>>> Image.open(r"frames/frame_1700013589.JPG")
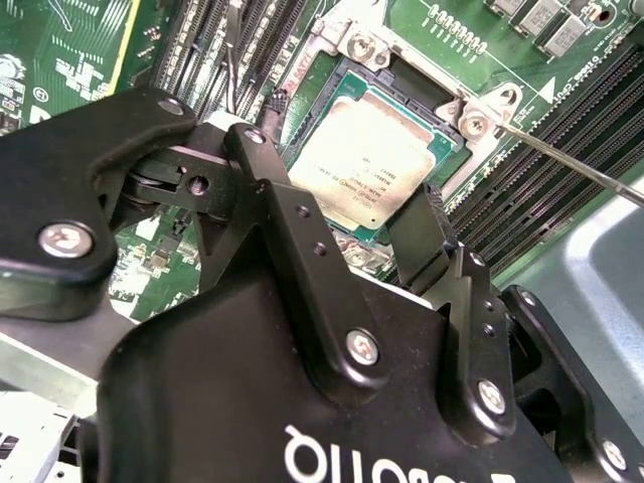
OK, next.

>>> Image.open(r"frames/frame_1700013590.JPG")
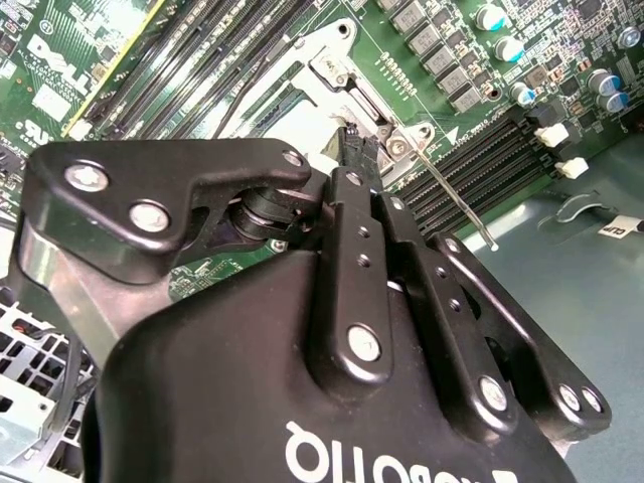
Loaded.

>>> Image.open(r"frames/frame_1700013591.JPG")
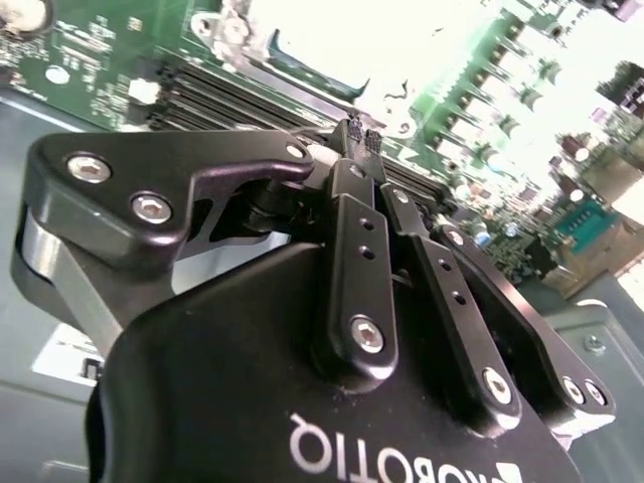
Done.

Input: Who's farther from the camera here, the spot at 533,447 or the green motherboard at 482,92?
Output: The green motherboard at 482,92.
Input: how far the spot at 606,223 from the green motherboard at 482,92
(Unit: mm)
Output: 97 millimetres.
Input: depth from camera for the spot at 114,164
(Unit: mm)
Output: 80 millimetres.
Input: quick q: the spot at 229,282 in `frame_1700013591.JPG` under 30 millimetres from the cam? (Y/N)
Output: N.
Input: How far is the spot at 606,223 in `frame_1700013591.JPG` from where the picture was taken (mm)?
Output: 196 millimetres.
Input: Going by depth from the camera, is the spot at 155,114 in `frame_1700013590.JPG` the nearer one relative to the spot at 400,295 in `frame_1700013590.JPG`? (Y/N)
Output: N.
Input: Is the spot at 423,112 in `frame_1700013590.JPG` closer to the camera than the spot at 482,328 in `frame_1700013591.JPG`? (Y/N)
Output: N.
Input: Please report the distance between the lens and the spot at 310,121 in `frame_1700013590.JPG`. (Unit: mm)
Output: 172 millimetres.
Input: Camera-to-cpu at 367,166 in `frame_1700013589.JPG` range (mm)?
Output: 142 millimetres.
